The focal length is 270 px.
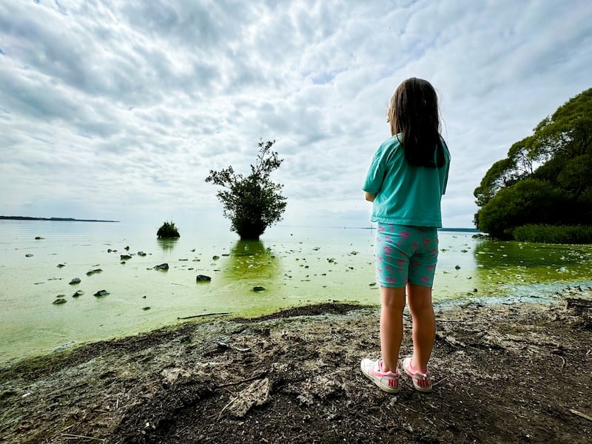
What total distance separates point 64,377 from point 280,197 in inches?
749

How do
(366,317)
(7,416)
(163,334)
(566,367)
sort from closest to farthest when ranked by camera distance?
(7,416) < (566,367) < (163,334) < (366,317)

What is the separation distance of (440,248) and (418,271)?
49.7 ft

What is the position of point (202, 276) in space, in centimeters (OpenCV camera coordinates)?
(-199, 116, 578)

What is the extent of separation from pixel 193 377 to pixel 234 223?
19.5 m

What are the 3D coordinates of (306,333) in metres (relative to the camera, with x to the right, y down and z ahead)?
(0.10, 1.08, 2.62)

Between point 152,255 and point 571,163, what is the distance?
27592 mm

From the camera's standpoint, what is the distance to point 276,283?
18.7 feet

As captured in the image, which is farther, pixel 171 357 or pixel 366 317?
pixel 366 317

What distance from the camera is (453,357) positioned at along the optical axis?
2.16 m

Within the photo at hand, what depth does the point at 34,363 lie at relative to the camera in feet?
7.25

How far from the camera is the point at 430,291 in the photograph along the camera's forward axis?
71.4 inches

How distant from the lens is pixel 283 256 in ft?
34.7

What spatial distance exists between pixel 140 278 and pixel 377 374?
18.5 feet

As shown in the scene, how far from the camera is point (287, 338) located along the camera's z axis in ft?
8.14

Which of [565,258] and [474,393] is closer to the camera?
[474,393]

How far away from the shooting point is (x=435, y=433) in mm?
1347

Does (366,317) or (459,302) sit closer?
(366,317)

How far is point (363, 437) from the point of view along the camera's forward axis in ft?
4.29

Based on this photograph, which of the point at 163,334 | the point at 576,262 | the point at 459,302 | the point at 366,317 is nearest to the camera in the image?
the point at 163,334

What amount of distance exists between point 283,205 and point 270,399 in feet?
63.2

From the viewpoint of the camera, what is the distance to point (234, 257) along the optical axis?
9875mm

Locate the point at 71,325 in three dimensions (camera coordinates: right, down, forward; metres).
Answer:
(-2.62, 1.21, 3.17)
